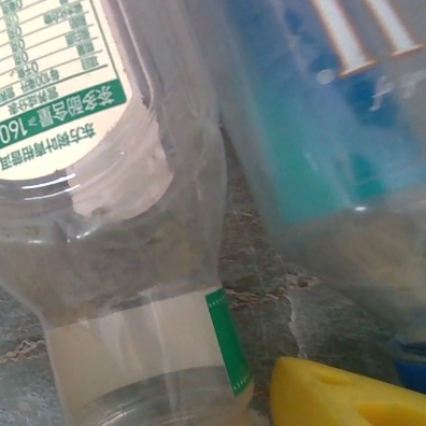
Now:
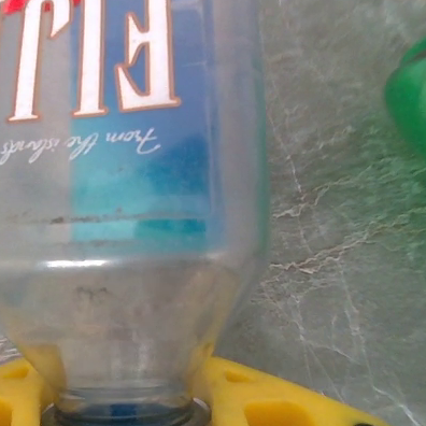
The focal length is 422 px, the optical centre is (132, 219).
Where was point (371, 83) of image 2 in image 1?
out of view
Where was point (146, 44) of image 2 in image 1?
out of view
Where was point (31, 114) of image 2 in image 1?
moved
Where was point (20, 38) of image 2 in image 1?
moved
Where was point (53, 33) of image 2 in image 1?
moved
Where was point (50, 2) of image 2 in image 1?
out of view
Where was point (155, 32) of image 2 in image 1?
out of view
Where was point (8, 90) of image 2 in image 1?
moved
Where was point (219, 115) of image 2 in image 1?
out of view
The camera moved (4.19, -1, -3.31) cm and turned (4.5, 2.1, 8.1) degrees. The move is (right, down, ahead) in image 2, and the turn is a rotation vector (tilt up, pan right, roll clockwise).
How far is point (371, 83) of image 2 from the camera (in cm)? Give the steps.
In image 1: out of view, so can't triangulate
Depth by eye ≈ 14.4 cm
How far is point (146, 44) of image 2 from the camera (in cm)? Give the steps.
In image 1: out of view, so can't triangulate
Depth by eye ≈ 6.2 cm
